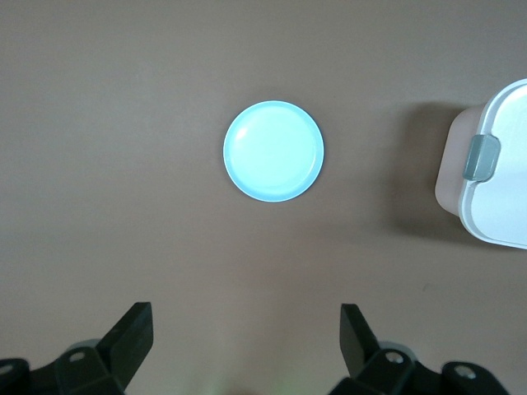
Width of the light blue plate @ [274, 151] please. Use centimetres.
18.9 cm.

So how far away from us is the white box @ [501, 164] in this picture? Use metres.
0.449 m.

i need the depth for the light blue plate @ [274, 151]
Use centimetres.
60.0 cm.

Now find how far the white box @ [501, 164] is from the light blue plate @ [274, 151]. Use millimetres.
356 mm.

